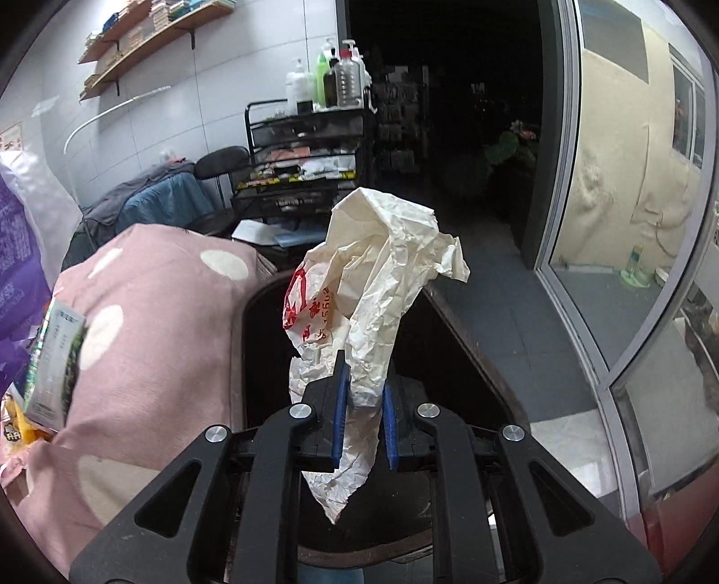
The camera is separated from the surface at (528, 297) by 1208 mm.
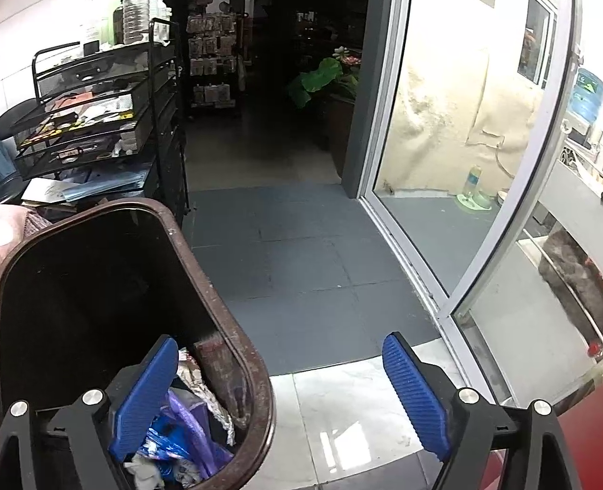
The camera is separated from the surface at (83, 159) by 468 mm.
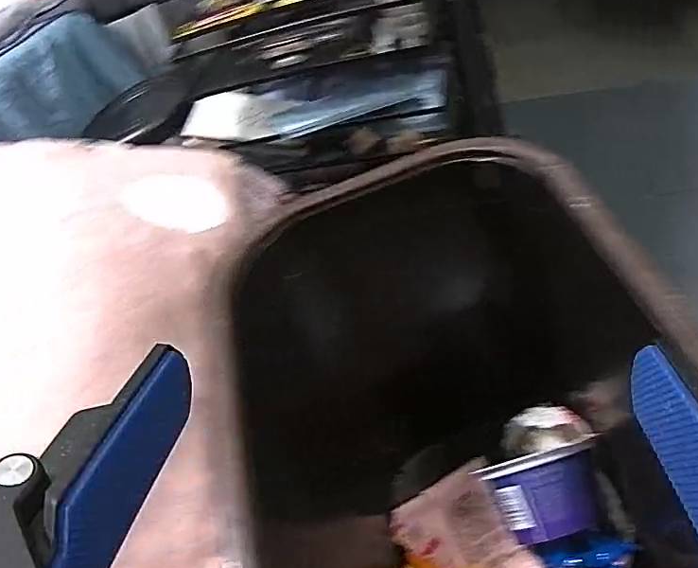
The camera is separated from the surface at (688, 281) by 945 mm.
